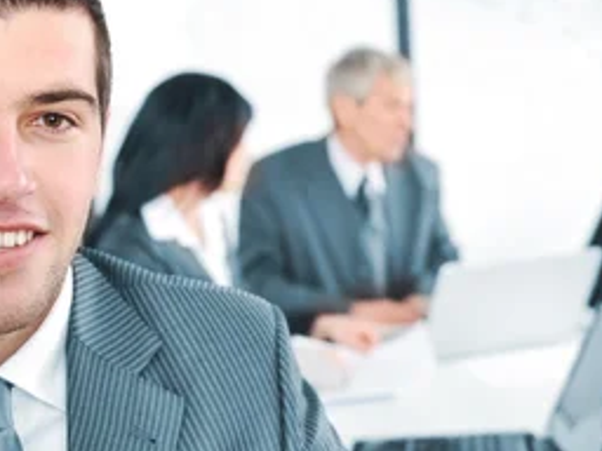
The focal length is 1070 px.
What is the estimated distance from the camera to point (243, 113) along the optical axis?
2776 millimetres

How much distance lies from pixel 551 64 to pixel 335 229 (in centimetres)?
196

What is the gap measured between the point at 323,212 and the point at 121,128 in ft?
4.61

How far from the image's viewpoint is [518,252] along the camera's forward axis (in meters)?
5.17

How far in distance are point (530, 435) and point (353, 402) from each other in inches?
18.2

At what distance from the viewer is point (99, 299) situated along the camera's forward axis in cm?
127

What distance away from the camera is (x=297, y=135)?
4827 mm

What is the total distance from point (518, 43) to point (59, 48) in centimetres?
414

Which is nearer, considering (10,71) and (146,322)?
(10,71)

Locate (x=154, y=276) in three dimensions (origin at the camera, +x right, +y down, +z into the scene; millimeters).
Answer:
(-182, 62, 1323)

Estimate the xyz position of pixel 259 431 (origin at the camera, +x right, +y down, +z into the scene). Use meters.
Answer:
(-0.05, 0.23, 1.21)

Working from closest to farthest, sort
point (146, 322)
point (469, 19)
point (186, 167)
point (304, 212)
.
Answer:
point (146, 322)
point (186, 167)
point (304, 212)
point (469, 19)

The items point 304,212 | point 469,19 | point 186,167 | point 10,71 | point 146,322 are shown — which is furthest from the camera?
point 469,19

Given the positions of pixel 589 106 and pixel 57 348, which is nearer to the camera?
pixel 57 348

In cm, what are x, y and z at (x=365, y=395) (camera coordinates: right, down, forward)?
(14, 36, 225)

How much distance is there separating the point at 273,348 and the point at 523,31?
4.04m

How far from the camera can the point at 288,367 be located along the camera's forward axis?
1.24m

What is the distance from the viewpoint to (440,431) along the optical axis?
6.61 ft

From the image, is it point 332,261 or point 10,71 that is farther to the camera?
point 332,261

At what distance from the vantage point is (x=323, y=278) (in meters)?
3.59

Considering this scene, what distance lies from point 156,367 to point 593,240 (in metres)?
2.61

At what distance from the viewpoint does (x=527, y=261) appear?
2569 mm

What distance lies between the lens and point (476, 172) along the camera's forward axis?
5.05m
